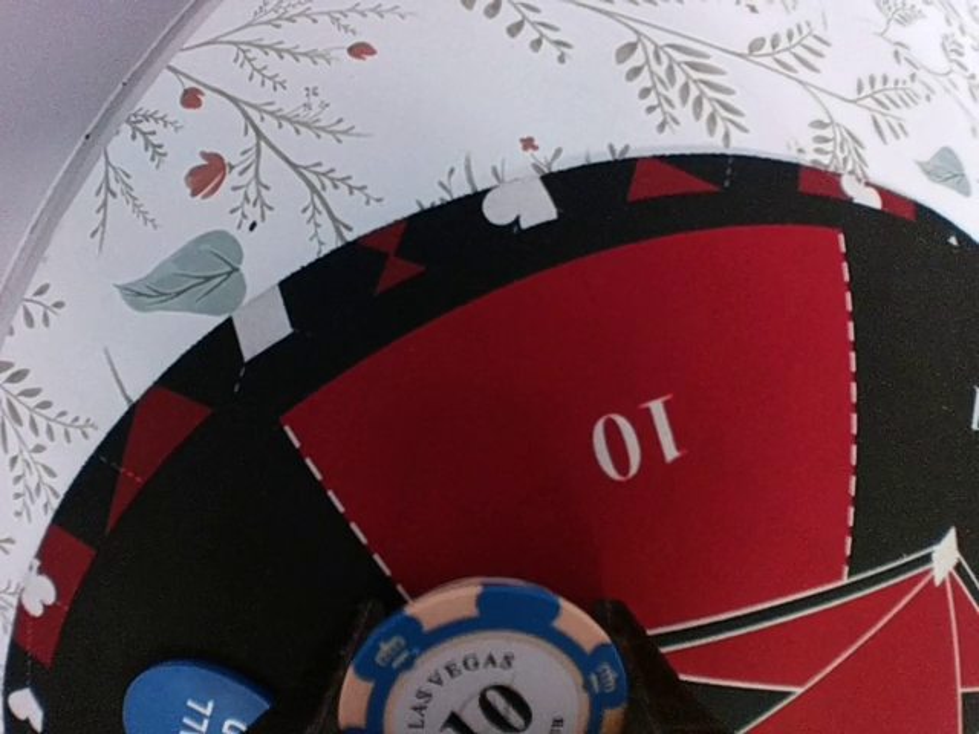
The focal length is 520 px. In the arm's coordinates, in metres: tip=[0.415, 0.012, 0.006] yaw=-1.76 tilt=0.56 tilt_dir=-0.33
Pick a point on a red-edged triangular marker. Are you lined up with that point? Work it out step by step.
Red-edged triangular marker: at (653, 179)
Going straight down, the gripper lands at: (486, 624)
Offset right in the picture ≈ 0.037 m
Offset up in the picture ≈ 0.093 m
Picture right, in the arm's axes = (cos(yaw), sin(yaw)) = (cos(-1.76), sin(-1.76)) = (-0.188, -0.982)
Picture up, in the arm's axes = (-sin(yaw), cos(yaw)) = (0.982, -0.188)
Move = offset right × picture right + offset up × picture up = 0.037 × (-0.188, -0.982) + 0.093 × (0.982, -0.188) = (0.084, -0.054) m
Goal = tip + move = (0.415, 0.012) + (0.084, -0.054) = (0.499, -0.042) m
Distance to move = √(0.084² + (-0.054)²) = 0.100 m
Lined up (within 0.02 m)? 0.100 ≥ 0.02, so no
